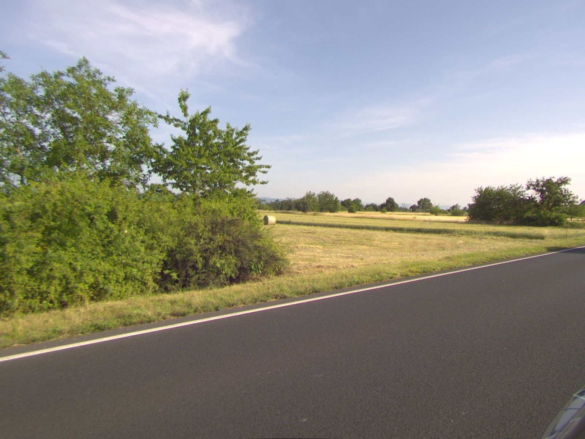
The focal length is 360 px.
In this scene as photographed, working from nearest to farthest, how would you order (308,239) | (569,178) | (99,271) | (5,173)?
1. (99,271)
2. (5,173)
3. (308,239)
4. (569,178)

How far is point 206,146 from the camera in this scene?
55.8 feet

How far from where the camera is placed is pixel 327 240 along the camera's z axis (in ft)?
93.5

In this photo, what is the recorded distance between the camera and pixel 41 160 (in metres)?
16.6

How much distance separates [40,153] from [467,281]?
18405 millimetres

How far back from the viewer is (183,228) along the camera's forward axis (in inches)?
380

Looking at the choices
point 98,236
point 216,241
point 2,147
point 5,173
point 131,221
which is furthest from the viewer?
point 5,173

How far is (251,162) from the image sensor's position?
1790 cm

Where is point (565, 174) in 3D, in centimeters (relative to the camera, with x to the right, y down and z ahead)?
(4454, -706, 5891)

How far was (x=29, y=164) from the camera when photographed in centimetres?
1689

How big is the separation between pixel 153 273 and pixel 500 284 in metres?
7.83

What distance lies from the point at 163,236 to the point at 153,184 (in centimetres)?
692

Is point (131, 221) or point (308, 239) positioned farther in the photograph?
point (308, 239)

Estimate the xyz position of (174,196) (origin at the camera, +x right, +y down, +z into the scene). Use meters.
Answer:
(-5.00, -0.96, 15.44)

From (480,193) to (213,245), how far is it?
2961 inches

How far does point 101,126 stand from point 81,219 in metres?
12.1

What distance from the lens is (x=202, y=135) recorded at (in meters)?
16.6

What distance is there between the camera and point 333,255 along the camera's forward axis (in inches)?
745

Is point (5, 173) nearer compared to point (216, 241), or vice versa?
point (216, 241)

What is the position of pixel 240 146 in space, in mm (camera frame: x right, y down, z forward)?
(-2457, -3313, 17002)

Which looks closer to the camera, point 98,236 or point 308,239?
point 98,236

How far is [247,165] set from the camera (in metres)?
17.4

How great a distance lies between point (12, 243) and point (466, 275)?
10038mm
